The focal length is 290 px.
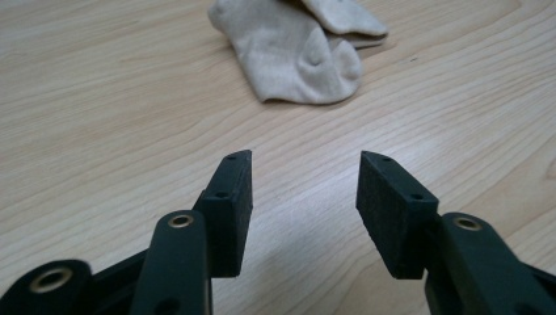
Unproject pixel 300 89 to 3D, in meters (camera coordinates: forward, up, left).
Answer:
(0.186, 0.044, -0.015)

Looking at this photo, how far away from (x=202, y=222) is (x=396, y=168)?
2.31 inches

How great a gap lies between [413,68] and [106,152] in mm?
208

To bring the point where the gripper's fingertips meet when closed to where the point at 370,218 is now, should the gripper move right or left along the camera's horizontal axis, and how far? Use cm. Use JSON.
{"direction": "right", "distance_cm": 2.0}

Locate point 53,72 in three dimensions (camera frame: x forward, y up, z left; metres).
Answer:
(0.220, 0.066, 0.175)

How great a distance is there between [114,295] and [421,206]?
0.239ft

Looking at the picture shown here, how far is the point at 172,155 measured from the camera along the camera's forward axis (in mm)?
165

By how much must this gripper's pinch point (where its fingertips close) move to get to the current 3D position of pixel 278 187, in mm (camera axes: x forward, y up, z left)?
(35, -8, 9)

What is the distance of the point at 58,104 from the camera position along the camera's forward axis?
19.8cm

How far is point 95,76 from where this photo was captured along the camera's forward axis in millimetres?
214

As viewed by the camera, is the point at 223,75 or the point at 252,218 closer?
the point at 252,218

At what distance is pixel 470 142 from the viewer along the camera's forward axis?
0.16 m

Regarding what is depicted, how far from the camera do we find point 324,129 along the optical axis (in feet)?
0.56

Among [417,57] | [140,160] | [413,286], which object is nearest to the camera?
[413,286]

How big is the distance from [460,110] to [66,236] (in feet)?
0.75

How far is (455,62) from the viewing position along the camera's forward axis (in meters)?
0.20

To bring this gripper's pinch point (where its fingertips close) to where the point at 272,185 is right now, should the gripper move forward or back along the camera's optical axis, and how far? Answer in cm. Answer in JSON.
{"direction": "forward", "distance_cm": 3.6}

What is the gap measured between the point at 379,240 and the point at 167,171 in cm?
11.9

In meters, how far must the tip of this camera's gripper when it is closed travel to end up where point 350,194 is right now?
0.04

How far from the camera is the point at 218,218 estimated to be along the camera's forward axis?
0.242ft

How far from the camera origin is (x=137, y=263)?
0.214 ft

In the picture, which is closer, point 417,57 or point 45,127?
point 45,127

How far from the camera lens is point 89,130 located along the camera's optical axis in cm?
18.1

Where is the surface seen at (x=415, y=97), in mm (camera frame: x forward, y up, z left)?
(182, 38, -88)

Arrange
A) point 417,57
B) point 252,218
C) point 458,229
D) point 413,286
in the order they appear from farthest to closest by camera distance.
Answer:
point 417,57 > point 252,218 > point 413,286 > point 458,229

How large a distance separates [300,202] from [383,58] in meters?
0.13

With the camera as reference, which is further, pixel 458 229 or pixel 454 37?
pixel 454 37
